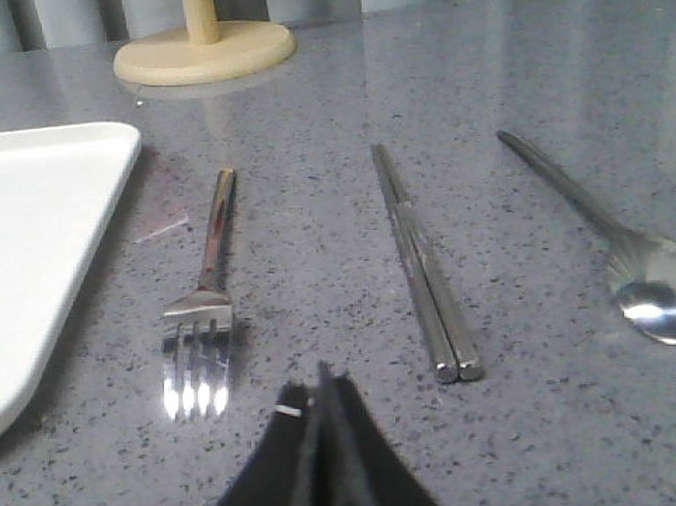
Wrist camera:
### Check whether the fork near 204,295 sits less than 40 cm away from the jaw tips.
yes

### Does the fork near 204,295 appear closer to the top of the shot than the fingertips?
yes

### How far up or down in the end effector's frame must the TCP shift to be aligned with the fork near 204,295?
down by 3.9 cm

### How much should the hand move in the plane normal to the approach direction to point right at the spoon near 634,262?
right by 11.7 cm; down by 2.5 cm

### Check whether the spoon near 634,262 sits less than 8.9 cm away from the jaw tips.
no

